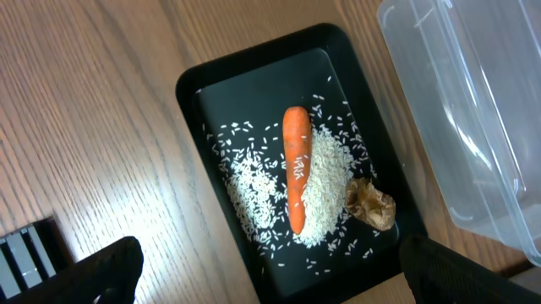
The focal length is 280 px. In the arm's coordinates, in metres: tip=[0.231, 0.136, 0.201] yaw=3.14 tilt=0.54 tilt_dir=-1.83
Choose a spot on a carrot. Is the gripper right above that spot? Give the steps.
Carrot: pixel (297, 136)
Where the gripper would land: (242, 194)
Offset right in the picture ≈ 0.056 m
Offset up in the picture ≈ 0.063 m
Picture right, in the arm's axes = (cos(yaw), sin(yaw)) = (cos(3.14), sin(3.14)) = (-1.000, 0.002)
Picture up, in the arm's axes = (-sin(yaw), cos(yaw)) = (-0.002, -1.000)
Move = offset right × picture right + offset up × picture up = 0.056 × (-1.000, 0.002) + 0.063 × (-0.002, -1.000) = (-0.056, -0.063) m
Target = tip + move = (0.231, 0.136) + (-0.056, -0.063) = (0.175, 0.073) m
Length of the move = √((-0.056)² + (-0.063)²) = 0.084 m
Lined up (within 0.02 m)? 0.084 ≥ 0.02, so no
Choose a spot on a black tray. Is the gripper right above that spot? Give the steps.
Black tray: pixel (239, 89)
Where the gripper would land: (242, 194)
Offset right in the picture ≈ -0.005 m
Offset up in the picture ≈ 0.118 m
Picture right, in the arm's axes = (cos(yaw), sin(yaw)) = (cos(3.14), sin(3.14)) = (-1.000, 0.002)
Picture up, in the arm's axes = (-sin(yaw), cos(yaw)) = (-0.002, -1.000)
Move = offset right × picture right + offset up × picture up = -0.005 × (-1.000, 0.002) + 0.118 × (-0.002, -1.000) = (0.005, -0.118) m
Target = tip + move = (0.231, 0.136) + (0.005, -0.118) = (0.236, 0.018) m
Length of the move = √(0.005² + (-0.118)²) = 0.118 m
Lined up (within 0.02 m)? 0.118 ≥ 0.02, so no
